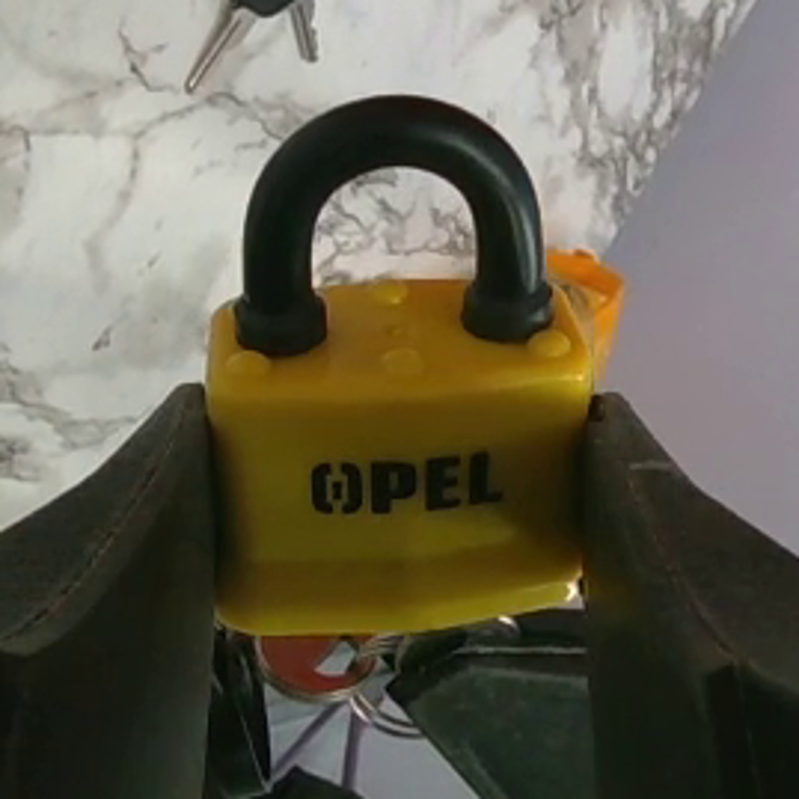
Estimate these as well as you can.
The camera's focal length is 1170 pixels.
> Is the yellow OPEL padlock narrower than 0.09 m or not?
Yes
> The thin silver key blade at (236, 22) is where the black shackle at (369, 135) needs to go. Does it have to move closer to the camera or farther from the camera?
farther
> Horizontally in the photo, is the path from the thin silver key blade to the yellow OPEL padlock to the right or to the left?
right
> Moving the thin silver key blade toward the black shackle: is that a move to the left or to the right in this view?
right
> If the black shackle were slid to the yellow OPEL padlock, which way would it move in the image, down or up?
down
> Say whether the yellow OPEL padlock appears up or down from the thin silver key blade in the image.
down
